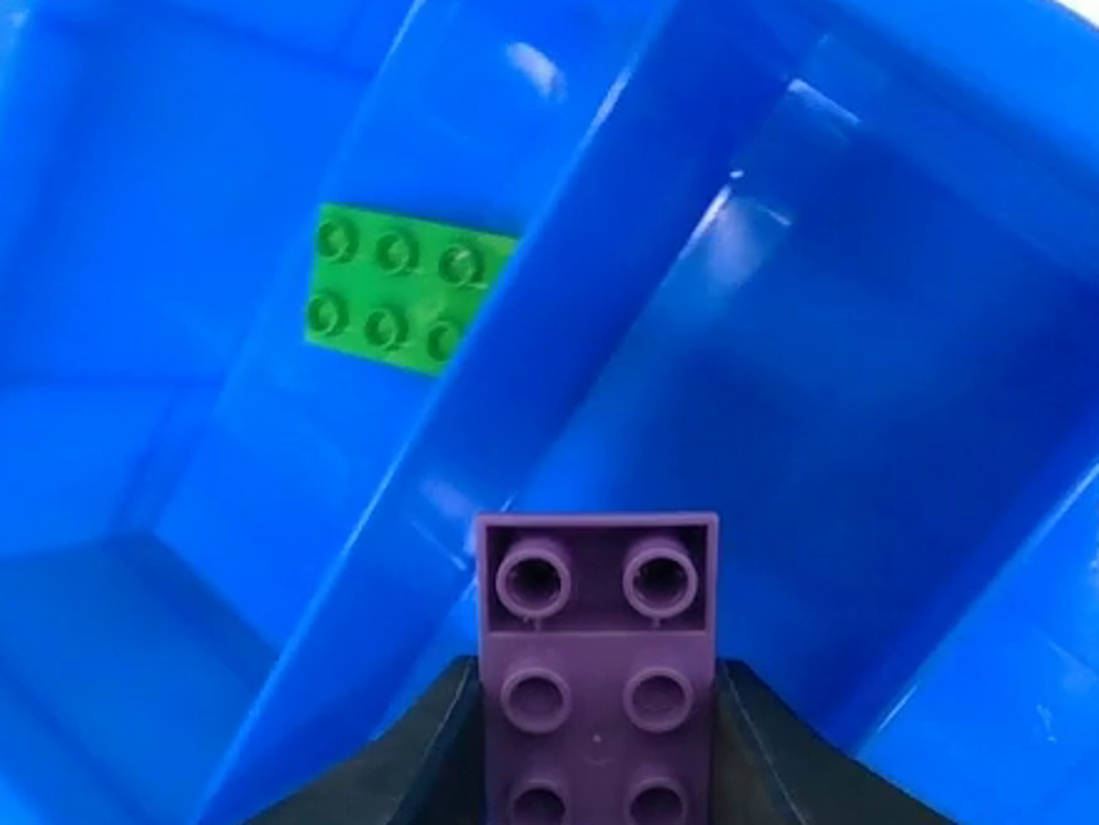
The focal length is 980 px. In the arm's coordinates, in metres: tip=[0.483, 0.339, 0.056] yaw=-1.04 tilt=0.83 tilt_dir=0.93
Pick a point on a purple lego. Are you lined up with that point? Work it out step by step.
Purple lego: at (594, 601)
Going straight down, the gripper lands at: (597, 675)
Error right in the image: about 0.004 m
Error up in the image: about 0.014 m
Image right, in the arm's axes = (cos(yaw), sin(yaw)) = (cos(-1.04), sin(-1.04)) = (0.506, -0.862)
Image up, in the arm's axes = (-sin(yaw), cos(yaw)) = (0.862, 0.506)
Move = error right * image right + error up * image up = 0.004 * (0.506, -0.862) + 0.014 * (0.862, 0.506) = (0.014, 0.004) m
Target = tip + move = (0.483, 0.339) + (0.014, 0.004) = (0.497, 0.343) m
Distance to move = sqrt(0.014^2 + 0.004^2) = 0.015 m
Lined up (within 0.02 m)? 0.015 < 0.02, so yes
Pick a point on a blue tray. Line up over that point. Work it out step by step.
Blue tray: at (893, 277)
Going straight down, the gripper lands at: (597, 675)
Error right in the image: about 0.035 m
Error up in the image: about 0.064 m
Image right, in the arm's axes = (cos(yaw), sin(yaw)) = (cos(-1.04), sin(-1.04)) = (0.506, -0.862)
Image up, in the arm's axes = (-sin(yaw), cos(yaw)) = (0.862, 0.506)
Move = error right * image right + error up * image up = 0.035 * (0.506, -0.862) + 0.064 * (0.862, 0.506) = (0.073, 0.002) m
Target = tip + move = (0.483, 0.339) + (0.073, 0.002) = (0.556, 0.341) m
Distance to move = sqrt(0.073^2 + 0.002^2) = 0.073 m
Lined up already (within 0.02 m)? 0.073 >= 0.02, so no
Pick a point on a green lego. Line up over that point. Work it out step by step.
Green lego: at (402, 285)
Going straight down, the gripper lands at: (597, 675)
Error right in the image: about -0.065 m
Error up in the image: about 0.067 m
Image right, in the arm's axes = (cos(yaw), sin(yaw)) = (cos(-1.04), sin(-1.04)) = (0.506, -0.862)
Image up, in the arm's axes = (-sin(yaw), cos(yaw)) = (0.862, 0.506)
Move = error right * image right + error up * image up = -0.065 * (0.506, -0.862) + 0.067 * (0.862, 0.506) = (0.025, 0.090) m
Target = tip + move = (0.483, 0.339) + (0.025, 0.090) = (0.508, 0.429) m
Distance to move = sqrt(0.025^2 + 0.090^2) = 0.093 m
Lined up already (within 0.02 m)? 0.093 >= 0.02, so no
